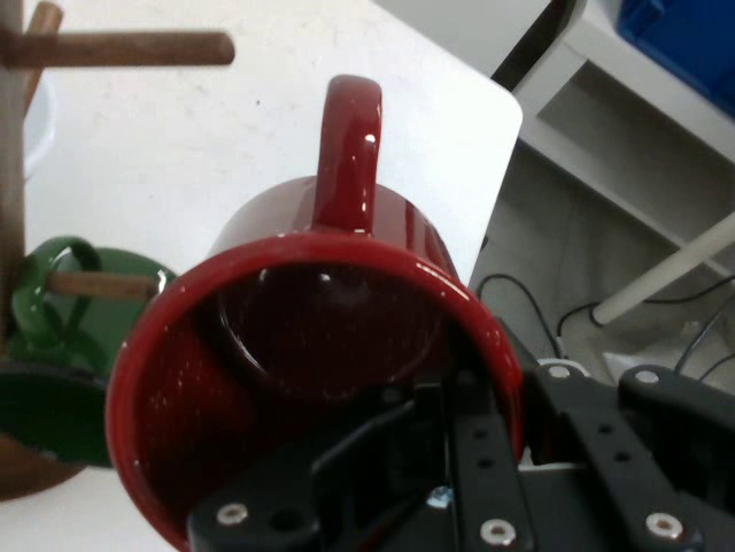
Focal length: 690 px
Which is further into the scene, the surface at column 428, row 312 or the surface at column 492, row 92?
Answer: the surface at column 492, row 92
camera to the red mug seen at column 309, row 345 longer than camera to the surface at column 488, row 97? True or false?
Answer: false
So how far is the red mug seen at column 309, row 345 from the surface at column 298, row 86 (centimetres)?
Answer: about 41.8 centimetres
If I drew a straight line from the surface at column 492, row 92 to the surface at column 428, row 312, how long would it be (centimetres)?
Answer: about 54.0 centimetres
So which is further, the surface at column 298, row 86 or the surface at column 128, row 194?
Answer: the surface at column 298, row 86
